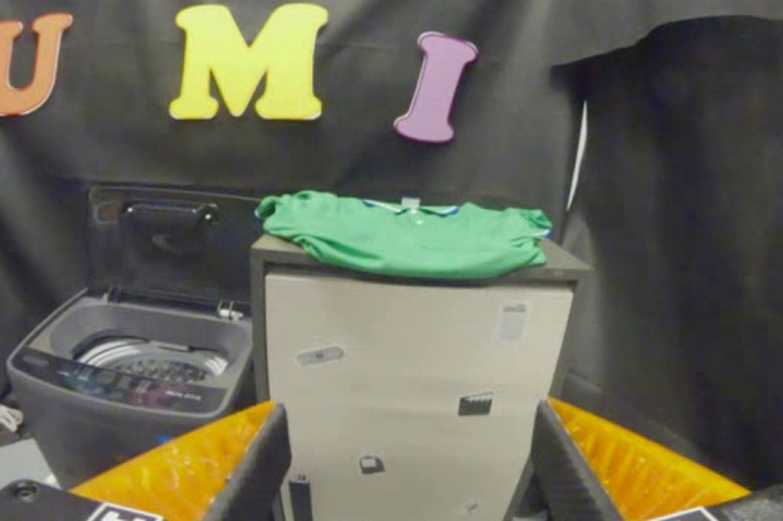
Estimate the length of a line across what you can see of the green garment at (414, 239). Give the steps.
Physical span ≈ 32.4 cm
Edges: (260, 227), (545, 250)
Span in the image = √((545 − 260)² + (250 − 227)²) = 286 px
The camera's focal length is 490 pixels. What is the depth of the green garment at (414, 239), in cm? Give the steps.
Distance = focal length × physical span ÷ span in the image = 490 × 32.4 ÷ 286 = 55.5 cm
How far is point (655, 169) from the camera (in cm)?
82.5
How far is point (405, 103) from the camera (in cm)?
112.0
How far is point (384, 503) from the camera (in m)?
0.599
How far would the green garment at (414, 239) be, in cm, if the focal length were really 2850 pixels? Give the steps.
Distance = focal length × physical span ÷ span in the image = 2850 × 32.4 ÷ 286 = 322.9 cm
